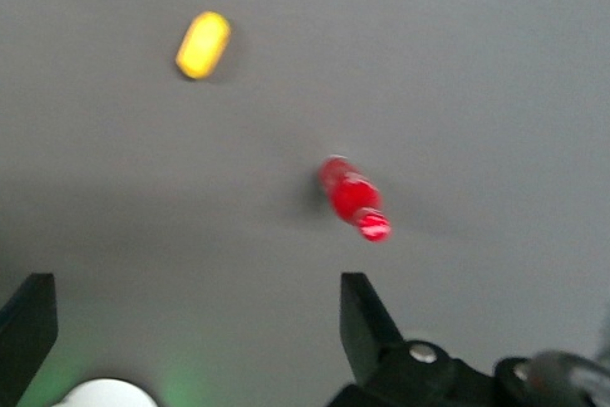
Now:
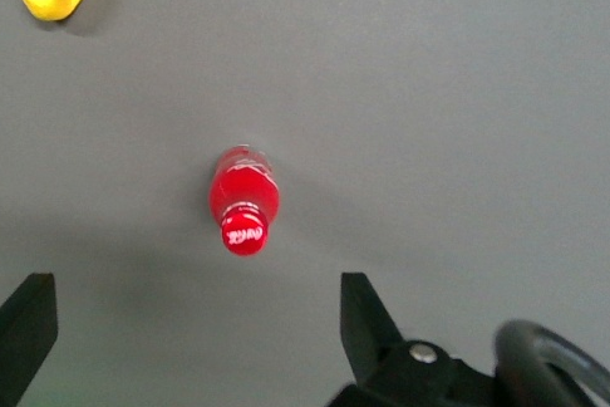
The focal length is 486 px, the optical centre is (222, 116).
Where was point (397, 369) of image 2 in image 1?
on the gripper
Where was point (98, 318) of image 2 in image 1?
[238, 283]
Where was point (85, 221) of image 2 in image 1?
[227, 217]
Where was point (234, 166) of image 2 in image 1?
[347, 179]
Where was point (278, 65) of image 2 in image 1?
[360, 99]
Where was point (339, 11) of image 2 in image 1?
[403, 58]
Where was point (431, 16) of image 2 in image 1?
[470, 57]
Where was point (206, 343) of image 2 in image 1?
[315, 295]
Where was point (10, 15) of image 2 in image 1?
[165, 75]
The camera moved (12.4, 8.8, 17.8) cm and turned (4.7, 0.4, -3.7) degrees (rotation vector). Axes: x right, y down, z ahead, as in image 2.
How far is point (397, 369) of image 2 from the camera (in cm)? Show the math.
In image 1: it moves with the camera, so can't triangulate
Depth by eye: about 9.0 cm
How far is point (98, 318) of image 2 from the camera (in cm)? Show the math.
In image 1: (238, 283)
Lens distortion: small
Corrected for the turn = (238, 283) rotated by (-4.7, -0.4, 3.7) degrees = (223, 330)
Disparity in x = 223 - 98 = 125 px
Pixels from centre = 223 - 222 = 1 px
Depth = (focal length * move right - pixels from centre * move ahead) / disparity = (486 * 12.4 - 1 * 17.8) / 125 = (6026.4 - 17.8) / 125 = 6008.6 / 125 = 48.1 cm
